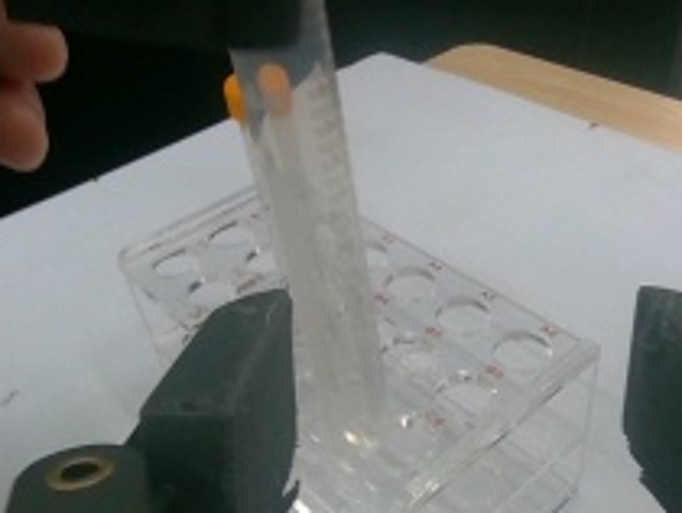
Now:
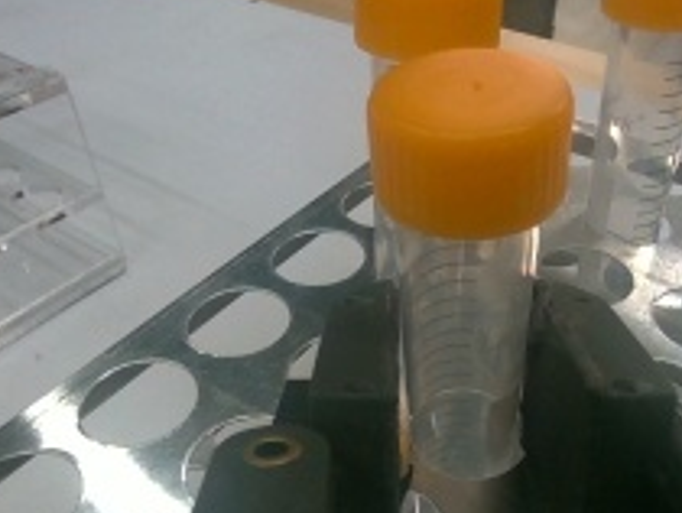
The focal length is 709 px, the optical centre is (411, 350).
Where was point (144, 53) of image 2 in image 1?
[508, 197]
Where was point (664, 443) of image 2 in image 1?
on the gripper
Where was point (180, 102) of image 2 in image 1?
[564, 265]
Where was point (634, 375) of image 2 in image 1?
on the gripper
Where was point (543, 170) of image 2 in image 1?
out of view
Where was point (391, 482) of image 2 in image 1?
on the gripper
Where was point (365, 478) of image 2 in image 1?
on the gripper
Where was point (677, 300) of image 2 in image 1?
out of view
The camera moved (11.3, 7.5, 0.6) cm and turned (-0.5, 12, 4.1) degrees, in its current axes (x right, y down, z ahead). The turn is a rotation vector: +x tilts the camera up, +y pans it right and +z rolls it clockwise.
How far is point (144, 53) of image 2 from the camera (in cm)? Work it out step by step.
Same point in image 1: (508, 197)
Lens distortion: small
Without the rotation = (508, 197) rotated by (0.5, -12, -4.1) degrees = (348, 190)
Disparity in x = 348 - 144 = 204 px
Pixels from centre = 348 - 411 = -63 px
Depth = (focal length * move right - pixels from centre * move ahead) / disparity = (709 * 11.3 - (-63) * 0.6) / 204 = (8011.7 - (-37.8)) / 204 = 8049.5 / 204 = 39.5 cm
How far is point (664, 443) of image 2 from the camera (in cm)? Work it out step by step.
Same point in image 1: it moves with the camera, so can't triangulate
Estimated depth ~ 7.7 cm
